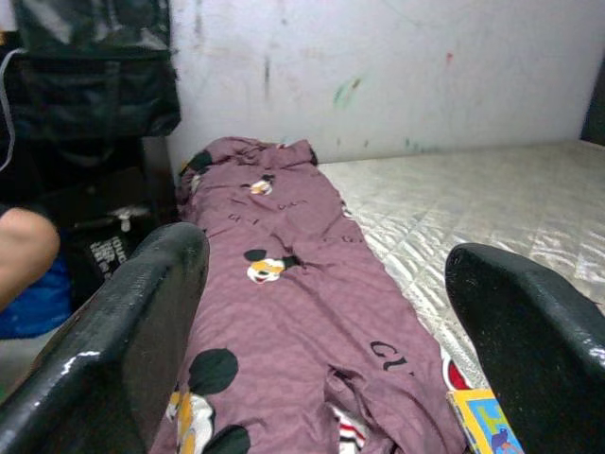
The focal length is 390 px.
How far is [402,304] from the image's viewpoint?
687 millimetres

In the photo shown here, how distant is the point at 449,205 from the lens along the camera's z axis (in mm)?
1099

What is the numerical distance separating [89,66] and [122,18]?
33.3 centimetres

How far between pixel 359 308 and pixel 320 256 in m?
0.18

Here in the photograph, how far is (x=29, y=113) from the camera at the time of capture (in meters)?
0.90

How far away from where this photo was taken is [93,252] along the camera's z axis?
3.593ft

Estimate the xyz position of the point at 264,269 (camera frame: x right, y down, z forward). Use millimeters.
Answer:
(-86, 90, 814)

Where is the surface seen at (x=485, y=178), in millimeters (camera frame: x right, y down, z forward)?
(603, -160, 1280)

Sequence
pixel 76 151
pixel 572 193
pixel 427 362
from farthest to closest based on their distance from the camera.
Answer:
1. pixel 572 193
2. pixel 76 151
3. pixel 427 362

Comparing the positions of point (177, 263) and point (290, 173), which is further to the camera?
point (290, 173)

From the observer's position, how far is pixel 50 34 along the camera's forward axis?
3.398 feet

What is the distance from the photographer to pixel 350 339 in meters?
0.62

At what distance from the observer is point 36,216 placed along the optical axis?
0.76 meters

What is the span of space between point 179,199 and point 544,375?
1365 millimetres

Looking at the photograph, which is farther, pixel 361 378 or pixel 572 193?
pixel 572 193

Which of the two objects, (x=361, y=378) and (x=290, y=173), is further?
(x=290, y=173)

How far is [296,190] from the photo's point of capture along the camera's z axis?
1149mm

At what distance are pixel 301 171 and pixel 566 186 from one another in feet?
2.78

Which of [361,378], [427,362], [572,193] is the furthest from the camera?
[572,193]

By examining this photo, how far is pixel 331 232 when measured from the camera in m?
0.93

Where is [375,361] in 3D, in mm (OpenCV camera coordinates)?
(105, 201, 570)

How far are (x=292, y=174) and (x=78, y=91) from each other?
0.63 meters

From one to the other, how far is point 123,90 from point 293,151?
1.939 feet
